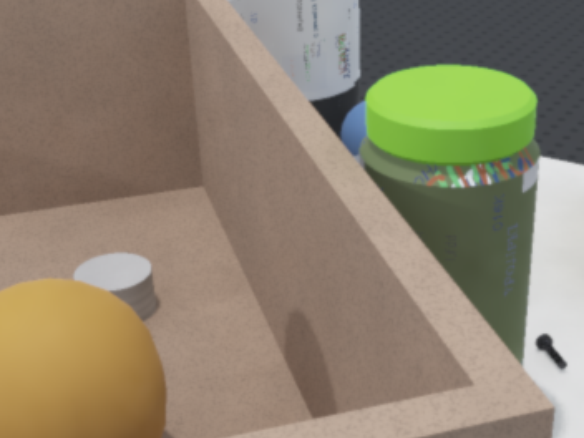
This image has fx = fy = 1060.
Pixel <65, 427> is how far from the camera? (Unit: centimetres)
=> 32.7
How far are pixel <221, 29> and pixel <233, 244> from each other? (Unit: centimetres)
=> 11.4
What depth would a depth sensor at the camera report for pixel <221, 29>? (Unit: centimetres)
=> 47.6
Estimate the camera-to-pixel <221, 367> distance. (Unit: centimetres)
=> 44.6
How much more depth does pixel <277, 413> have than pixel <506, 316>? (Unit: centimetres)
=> 6.0
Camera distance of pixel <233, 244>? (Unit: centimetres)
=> 53.6
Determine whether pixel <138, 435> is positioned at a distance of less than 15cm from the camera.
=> No.
